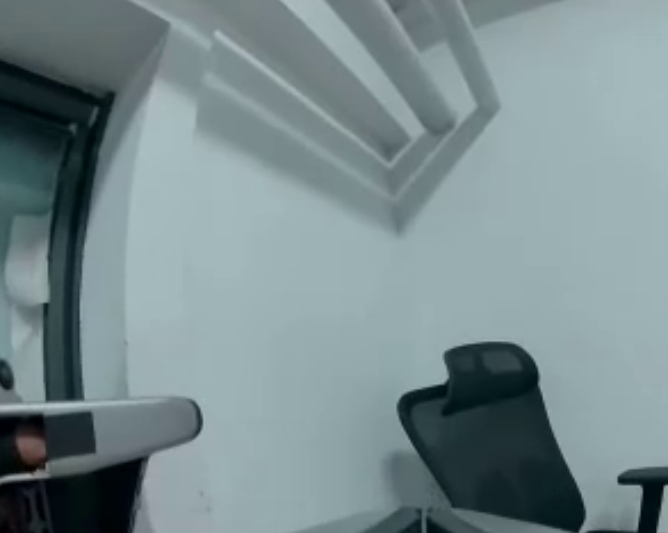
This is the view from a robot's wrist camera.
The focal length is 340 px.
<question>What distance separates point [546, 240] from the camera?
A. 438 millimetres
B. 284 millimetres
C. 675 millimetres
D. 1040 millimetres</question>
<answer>D</answer>
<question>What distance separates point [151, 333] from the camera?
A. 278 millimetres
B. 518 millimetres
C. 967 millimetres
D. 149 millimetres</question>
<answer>B</answer>
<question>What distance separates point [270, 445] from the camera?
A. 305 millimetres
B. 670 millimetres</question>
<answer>B</answer>
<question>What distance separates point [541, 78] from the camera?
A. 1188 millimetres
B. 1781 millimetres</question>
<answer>A</answer>
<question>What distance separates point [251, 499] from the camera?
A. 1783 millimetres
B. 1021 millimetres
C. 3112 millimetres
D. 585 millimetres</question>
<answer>D</answer>
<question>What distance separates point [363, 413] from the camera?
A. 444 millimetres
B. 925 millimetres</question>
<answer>B</answer>
